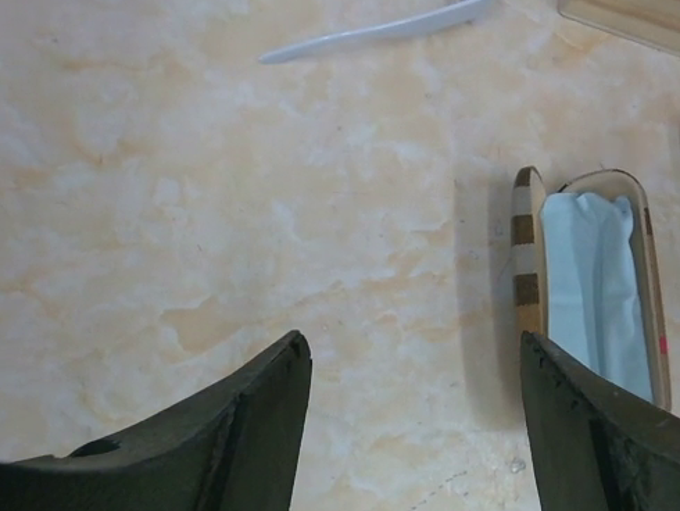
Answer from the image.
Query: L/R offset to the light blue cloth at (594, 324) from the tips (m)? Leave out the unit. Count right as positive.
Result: +0.108
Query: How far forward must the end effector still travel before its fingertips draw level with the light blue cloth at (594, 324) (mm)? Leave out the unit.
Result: 109
